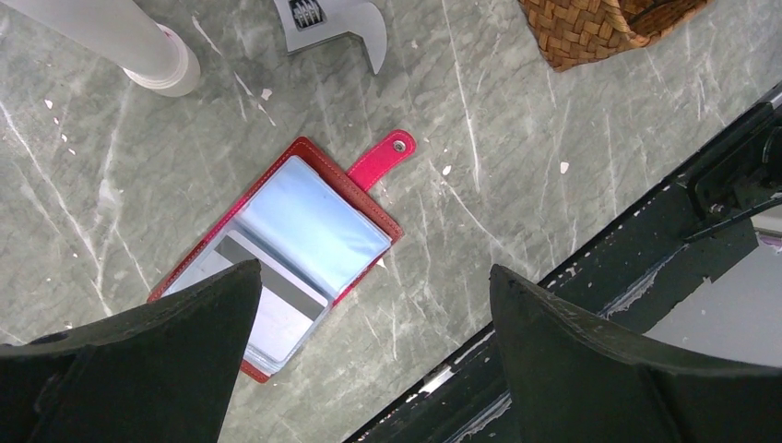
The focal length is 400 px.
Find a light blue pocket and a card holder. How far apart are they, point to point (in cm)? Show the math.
Light blue pocket: at (300, 217), depth ≈ 27.6 cm
Card holder: at (340, 223), depth ≈ 28.1 cm
Difference across the image ≈ 2.8 cm
Depth difference = 28.1 − 27.6 = 0.5 cm
Distance = √(difference across the image² + depth difference²) = √(2.8² + 0.5²) = 2.8 cm
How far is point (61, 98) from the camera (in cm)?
24.0
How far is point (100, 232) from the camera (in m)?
0.259
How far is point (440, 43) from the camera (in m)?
0.291
